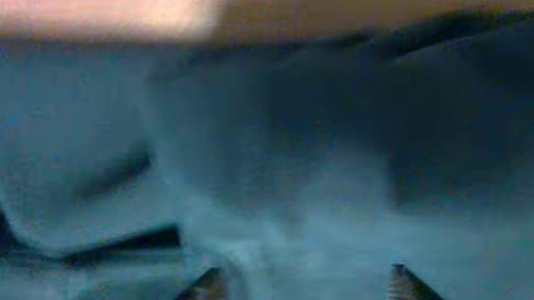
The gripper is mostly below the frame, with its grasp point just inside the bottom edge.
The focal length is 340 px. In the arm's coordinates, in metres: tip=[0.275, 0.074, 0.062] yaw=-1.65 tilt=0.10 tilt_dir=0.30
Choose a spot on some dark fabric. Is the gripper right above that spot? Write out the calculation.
Dark fabric: at (336, 157)
Where the gripper would land: (309, 211)
Error right in the picture ≈ 0.011 m
Error up in the picture ≈ 0.024 m
Picture right, in the arm's axes = (cos(yaw), sin(yaw)) = (cos(-1.65), sin(-1.65)) = (-0.079, -0.997)
Picture up, in the arm's axes = (-sin(yaw), cos(yaw)) = (0.997, -0.079)
Move = error right × picture right + error up × picture up = 0.011 × (-0.079, -0.997) + 0.024 × (0.997, -0.079) = (0.023, -0.013) m
New position = tip + move = (0.275, 0.074) + (0.023, -0.013) = (0.298, 0.061) m
Length of the move = √(0.023² + (-0.013)²) = 0.026 m
Lined up (within 0.02 m)? 0.026 ≥ 0.02, so no
